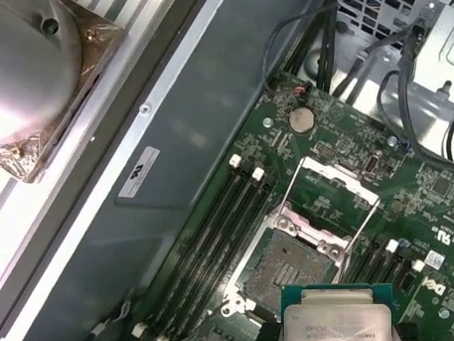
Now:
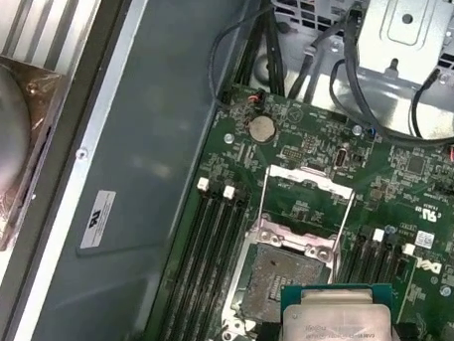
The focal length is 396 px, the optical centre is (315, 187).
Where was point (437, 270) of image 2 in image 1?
[440, 292]
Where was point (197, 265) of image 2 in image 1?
[211, 237]
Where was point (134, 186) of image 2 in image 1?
[176, 149]
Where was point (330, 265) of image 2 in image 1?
[338, 265]
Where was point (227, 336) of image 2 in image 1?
[226, 310]
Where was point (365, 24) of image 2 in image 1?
[427, 42]
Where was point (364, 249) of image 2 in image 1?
[374, 256]
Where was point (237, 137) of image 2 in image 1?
[276, 123]
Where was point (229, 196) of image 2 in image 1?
[258, 178]
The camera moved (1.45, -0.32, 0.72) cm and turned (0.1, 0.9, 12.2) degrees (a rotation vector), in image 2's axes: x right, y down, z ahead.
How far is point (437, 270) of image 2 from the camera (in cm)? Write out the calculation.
In image 1: (440, 292)
Lens distortion: small
With the camera's turn undone = (440, 292) rotated by (-0.1, -0.9, -12.2) degrees = (453, 264)
Disparity in x = 453 − 437 = 16 px
Pixels from centre = 453 − 315 = 138 px
Depth = (focal length × move right − pixels from centre × move ahead) / disparity = (396 × 1.45 − 138 × 0.72) / 16 = (574.2 − 99.36) / 16 = 474.84 / 16 = 29.7 cm
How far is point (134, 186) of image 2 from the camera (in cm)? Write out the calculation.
In image 1: (176, 149)
Lens distortion: small
With the camera's turn undone = (176, 149) rotated by (-0.1, -0.9, -12.2) degrees = (164, 181)
Disparity in x = 164 − 134 = 30 px
Pixels from centre = 164 − 315 = -151 px
Depth = (focal length × move right − pixels from centre × move ahead) / disparity = (396 × 1.45 − (-151) × 0.72) / 30 = (574.2 − (-108.72)) / 30 = 682.92 / 30 = 22.8 cm
